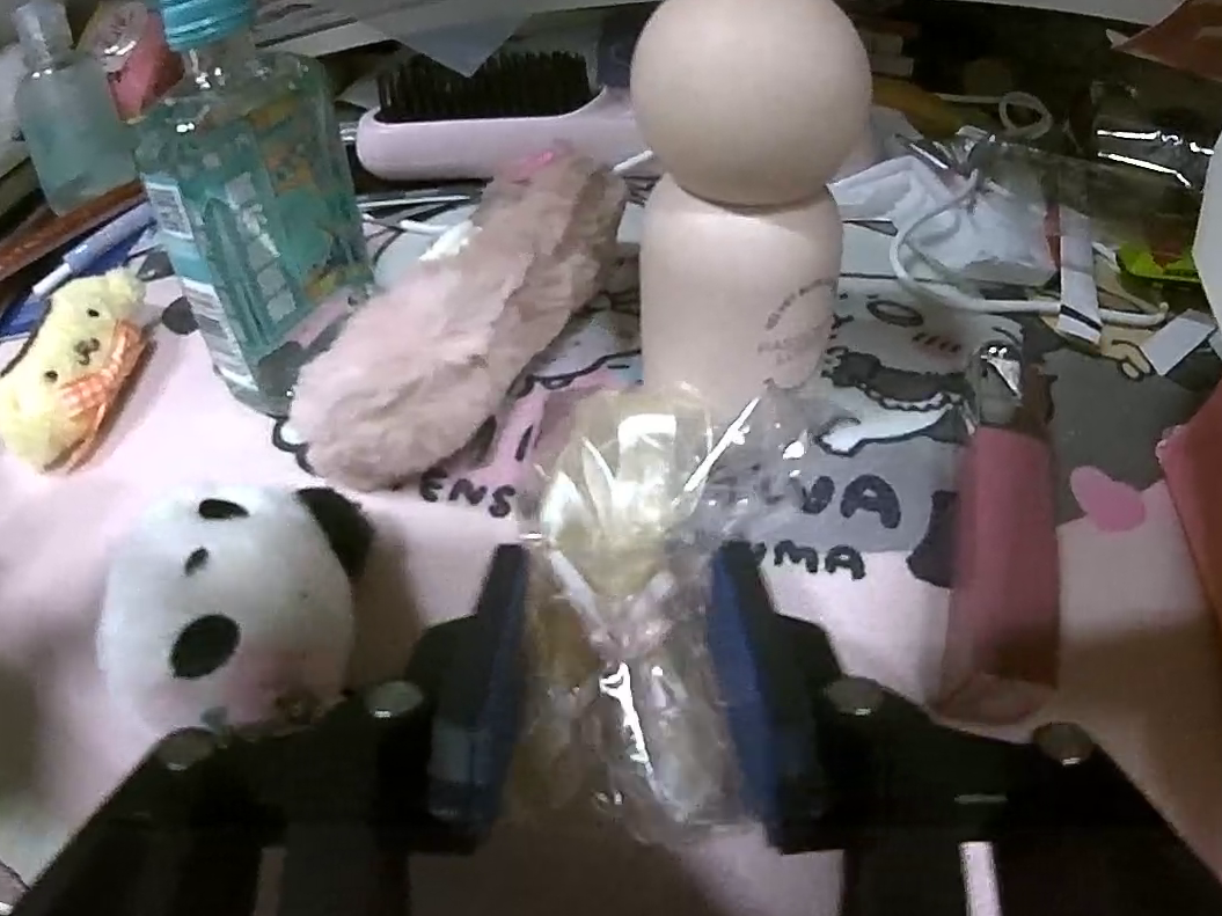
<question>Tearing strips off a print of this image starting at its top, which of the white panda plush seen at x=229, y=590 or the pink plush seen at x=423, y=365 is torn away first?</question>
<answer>The pink plush.</answer>
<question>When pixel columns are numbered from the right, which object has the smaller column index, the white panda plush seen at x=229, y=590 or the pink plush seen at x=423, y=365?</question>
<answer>The pink plush.</answer>
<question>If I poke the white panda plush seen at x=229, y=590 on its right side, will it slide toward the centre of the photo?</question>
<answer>No.</answer>
